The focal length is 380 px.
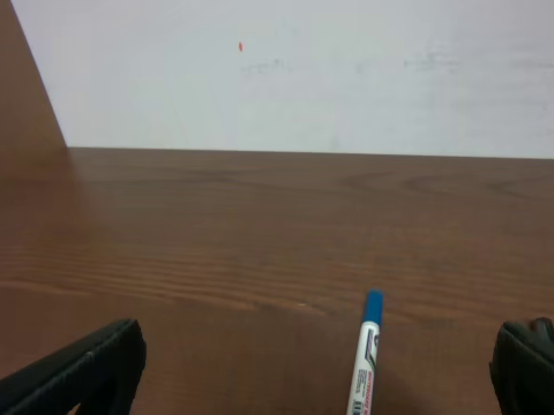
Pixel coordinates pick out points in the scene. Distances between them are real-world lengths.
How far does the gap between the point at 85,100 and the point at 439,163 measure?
0.62 meters

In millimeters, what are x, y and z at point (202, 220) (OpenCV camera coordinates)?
(-92, 17, 486)

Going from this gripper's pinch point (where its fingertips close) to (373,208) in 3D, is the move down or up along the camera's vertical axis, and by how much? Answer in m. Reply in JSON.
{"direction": "up", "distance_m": 0.033}

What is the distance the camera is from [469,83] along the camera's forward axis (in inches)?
20.73

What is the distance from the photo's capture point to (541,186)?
47.8 centimetres

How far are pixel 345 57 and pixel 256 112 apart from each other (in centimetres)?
17.2

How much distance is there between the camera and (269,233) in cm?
44.7

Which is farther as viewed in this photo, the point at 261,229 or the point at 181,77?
the point at 181,77

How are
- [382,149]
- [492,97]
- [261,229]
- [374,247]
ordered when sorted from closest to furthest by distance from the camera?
[374,247] → [261,229] → [492,97] → [382,149]

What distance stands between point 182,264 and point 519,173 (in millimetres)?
481

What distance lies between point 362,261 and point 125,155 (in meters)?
0.51

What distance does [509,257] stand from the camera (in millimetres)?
363

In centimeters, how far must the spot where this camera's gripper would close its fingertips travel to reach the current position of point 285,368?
20.9

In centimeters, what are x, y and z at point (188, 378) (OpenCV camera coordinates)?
(-6.5, 12.8, 28.6)

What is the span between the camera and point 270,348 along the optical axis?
0.987 feet

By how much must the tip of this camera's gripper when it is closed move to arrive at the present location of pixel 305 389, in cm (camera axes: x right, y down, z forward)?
(1.2, 9.6, 17.2)

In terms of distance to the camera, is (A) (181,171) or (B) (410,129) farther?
(A) (181,171)

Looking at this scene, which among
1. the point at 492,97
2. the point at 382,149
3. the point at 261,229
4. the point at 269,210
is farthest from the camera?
the point at 382,149

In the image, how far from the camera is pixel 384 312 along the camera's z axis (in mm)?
319

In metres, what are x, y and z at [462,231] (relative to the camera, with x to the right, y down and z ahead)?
(0.212, 0.027, 0.410)

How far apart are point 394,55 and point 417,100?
77 millimetres

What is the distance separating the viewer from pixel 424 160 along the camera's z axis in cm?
57.9

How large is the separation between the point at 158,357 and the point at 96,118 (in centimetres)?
55.4

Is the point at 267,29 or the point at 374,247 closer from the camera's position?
the point at 374,247

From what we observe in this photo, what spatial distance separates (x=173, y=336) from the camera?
0.33 meters

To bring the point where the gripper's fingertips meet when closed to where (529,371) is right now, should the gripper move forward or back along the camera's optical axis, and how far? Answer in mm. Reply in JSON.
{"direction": "back", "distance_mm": 22}

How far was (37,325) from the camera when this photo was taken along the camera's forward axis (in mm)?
353
